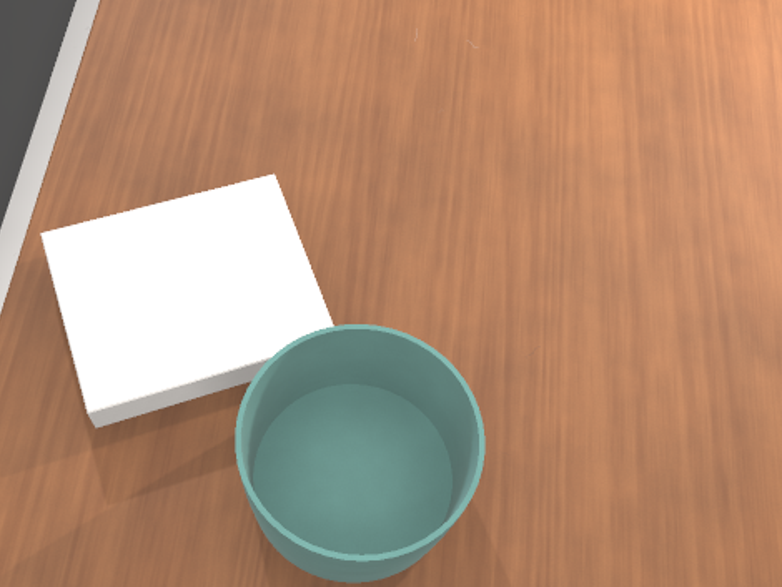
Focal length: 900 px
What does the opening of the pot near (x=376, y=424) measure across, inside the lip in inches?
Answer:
4.1
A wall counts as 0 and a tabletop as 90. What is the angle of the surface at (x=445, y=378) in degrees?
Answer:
2
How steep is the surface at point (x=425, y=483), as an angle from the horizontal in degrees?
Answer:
0
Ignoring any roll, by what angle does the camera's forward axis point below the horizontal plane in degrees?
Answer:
61
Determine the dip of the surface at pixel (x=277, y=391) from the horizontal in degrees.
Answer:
87
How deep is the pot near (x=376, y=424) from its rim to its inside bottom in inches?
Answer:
2.3
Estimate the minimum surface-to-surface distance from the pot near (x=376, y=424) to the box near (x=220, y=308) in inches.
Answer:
0.5
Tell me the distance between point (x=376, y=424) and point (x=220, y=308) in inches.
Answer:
4.0
